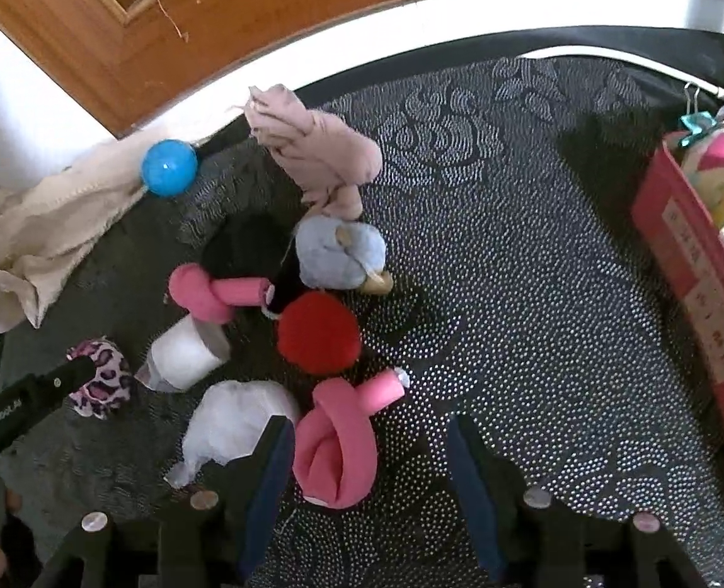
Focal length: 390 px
Measured from the camera, the closer of the surface at (234, 474) and the surface at (92, 434) is the surface at (234, 474).
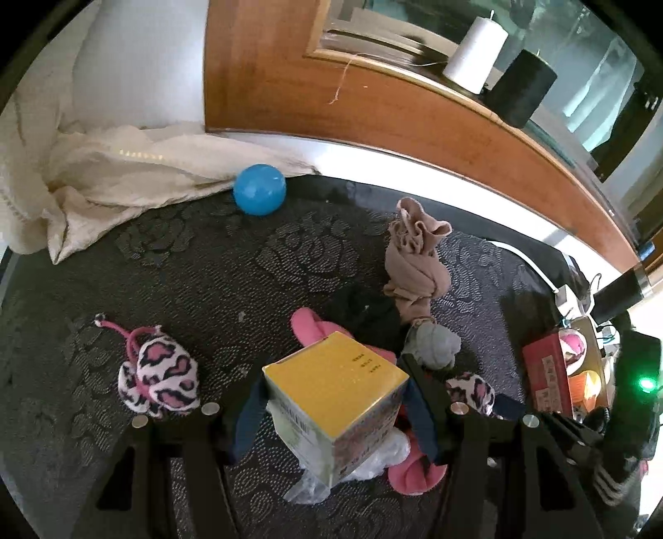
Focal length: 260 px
Measured from the camera, the closer of the surface at (290, 422) and the surface at (224, 158) is the surface at (290, 422).
